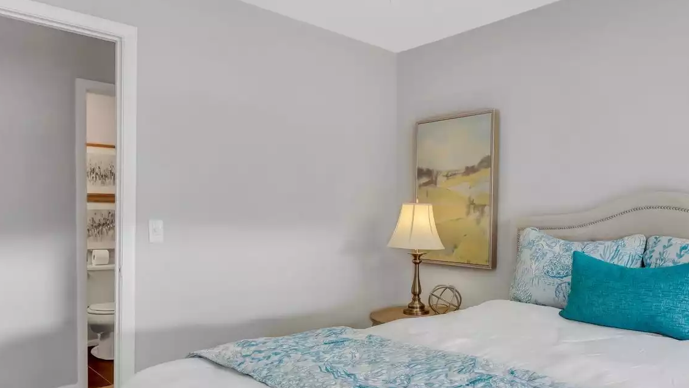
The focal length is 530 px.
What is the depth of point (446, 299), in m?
3.400
